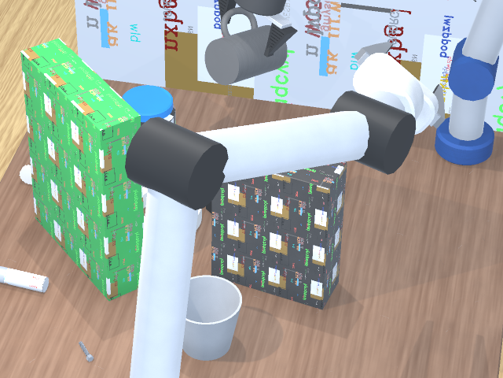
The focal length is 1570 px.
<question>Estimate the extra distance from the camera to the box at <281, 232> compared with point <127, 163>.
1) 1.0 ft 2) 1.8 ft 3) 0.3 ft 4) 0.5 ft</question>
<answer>2</answer>
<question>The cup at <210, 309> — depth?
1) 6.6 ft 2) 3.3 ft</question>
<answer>1</answer>
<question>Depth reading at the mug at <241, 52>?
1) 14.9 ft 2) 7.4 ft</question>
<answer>2</answer>
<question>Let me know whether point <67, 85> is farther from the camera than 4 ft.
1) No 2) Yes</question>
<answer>2</answer>
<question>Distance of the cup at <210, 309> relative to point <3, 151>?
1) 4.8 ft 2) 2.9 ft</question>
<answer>1</answer>
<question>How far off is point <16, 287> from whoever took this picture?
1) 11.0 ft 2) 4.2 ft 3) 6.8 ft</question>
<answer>3</answer>
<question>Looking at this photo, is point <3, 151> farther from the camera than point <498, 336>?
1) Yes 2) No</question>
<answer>1</answer>
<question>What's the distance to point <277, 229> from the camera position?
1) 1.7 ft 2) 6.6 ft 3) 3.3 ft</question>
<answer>2</answer>
